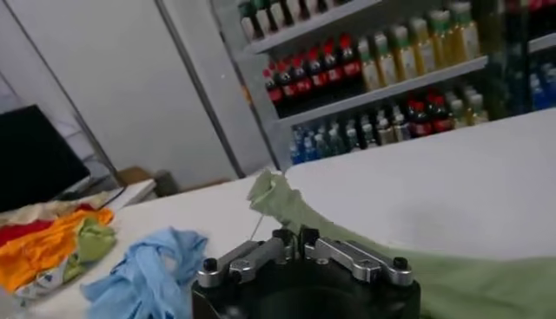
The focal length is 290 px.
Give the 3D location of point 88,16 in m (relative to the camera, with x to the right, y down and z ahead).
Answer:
(-1.342, -1.047, 2.005)

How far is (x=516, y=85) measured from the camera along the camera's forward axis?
39.20 inches

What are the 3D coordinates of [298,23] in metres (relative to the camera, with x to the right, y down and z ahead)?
(0.085, -0.590, 1.201)

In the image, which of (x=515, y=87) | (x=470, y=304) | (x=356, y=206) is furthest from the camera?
(x=515, y=87)

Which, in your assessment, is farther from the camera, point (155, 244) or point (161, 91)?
point (161, 91)

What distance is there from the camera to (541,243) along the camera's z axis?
0.291 meters

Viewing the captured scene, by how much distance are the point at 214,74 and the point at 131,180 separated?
1323 millimetres

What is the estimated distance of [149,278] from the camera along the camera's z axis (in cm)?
40.1

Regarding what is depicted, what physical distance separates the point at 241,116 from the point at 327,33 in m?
0.899

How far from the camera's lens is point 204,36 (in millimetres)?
1901

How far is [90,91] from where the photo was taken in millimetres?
2305

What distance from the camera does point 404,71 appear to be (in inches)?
45.83

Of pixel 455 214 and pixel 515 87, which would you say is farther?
pixel 515 87

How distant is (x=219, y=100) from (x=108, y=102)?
98.7 cm

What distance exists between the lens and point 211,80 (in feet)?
6.655

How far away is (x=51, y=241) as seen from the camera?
682mm

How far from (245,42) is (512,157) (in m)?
1.151

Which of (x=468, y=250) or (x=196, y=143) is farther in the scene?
(x=196, y=143)

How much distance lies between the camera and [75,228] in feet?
2.363

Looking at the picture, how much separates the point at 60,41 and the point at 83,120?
0.634 metres

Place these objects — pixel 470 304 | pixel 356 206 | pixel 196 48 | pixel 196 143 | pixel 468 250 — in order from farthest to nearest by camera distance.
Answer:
1. pixel 196 143
2. pixel 196 48
3. pixel 356 206
4. pixel 468 250
5. pixel 470 304

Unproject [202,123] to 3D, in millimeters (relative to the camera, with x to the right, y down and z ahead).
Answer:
(-579, -312, 2205)

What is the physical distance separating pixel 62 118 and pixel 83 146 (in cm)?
28.5
